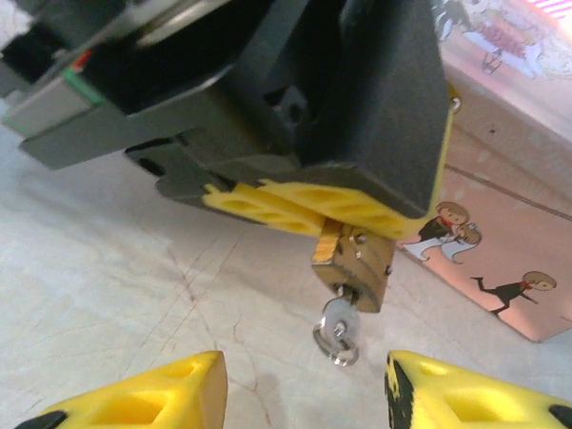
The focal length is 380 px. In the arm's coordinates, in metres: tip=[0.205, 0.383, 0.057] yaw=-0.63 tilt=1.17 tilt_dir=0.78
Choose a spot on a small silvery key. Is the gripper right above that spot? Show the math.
Small silvery key: pixel (338, 328)
Spot straight below the gripper: (259, 412)
Offset right in the picture ~ 0.010 m
Offset up in the picture ~ 0.013 m
Picture right, in the arm's axes = (cos(yaw), sin(yaw)) = (cos(-0.63), sin(-0.63)) = (0.808, -0.589)
Picture up, in the arm's axes = (-sin(yaw), cos(yaw)) = (0.589, 0.808)
Move = offset right * picture right + offset up * picture up = 0.010 * (0.808, -0.589) + 0.013 * (0.589, 0.808) = (0.016, 0.005) m
Target = tip + move = (0.205, 0.383) + (0.016, 0.005) = (0.221, 0.388) m
Length of the move = sqrt(0.016**2 + 0.005**2) = 0.017 m
Lined up (within 0.02 m)? 0.017 < 0.02, so yes
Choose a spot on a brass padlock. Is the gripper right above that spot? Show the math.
Brass padlock: pixel (357, 267)
Spot straight below the gripper: (259, 412)
Offset right in the picture ~ 0.010 m
Offset up in the picture ~ 0.023 m
Picture right, in the arm's axes = (cos(yaw), sin(yaw)) = (cos(-0.63), sin(-0.63)) = (0.808, -0.589)
Picture up, in the arm's axes = (-sin(yaw), cos(yaw)) = (0.589, 0.808)
Move = offset right * picture right + offset up * picture up = 0.010 * (0.808, -0.589) + 0.023 * (0.589, 0.808) = (0.022, 0.013) m
Target = tip + move = (0.205, 0.383) + (0.022, 0.013) = (0.227, 0.396) m
Length of the move = sqrt(0.022**2 + 0.013**2) = 0.026 m
Lined up (within 0.02 m)? 0.026 >= 0.02, so no
